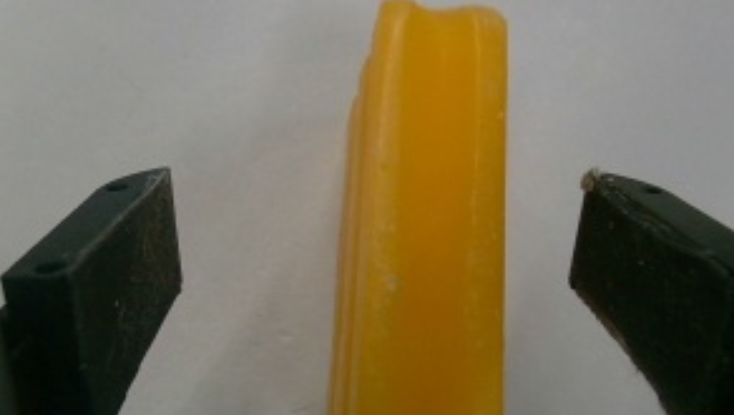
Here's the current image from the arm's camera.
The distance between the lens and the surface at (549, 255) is 19 centimetres.
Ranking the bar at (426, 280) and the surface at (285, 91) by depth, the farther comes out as the surface at (285, 91).
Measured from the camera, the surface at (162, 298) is 10 centimetres away.
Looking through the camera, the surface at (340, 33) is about 20 centimetres away.
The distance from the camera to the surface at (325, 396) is 17 centimetres.
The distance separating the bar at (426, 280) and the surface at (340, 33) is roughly 12 centimetres.
